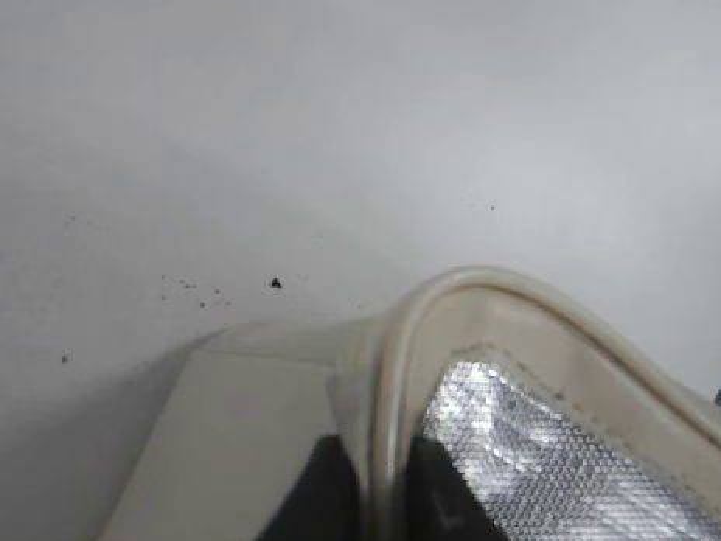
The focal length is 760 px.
distance from camera to pixel column 353, row 297? (in cm) Roughly 26.4 cm from the viewpoint.
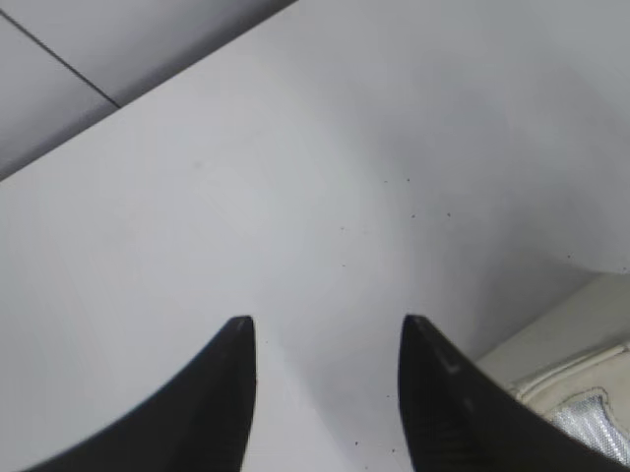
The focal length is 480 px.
distance from camera to pixel column 553, row 106? (in cm) Roughly 40.2 cm from the viewpoint.
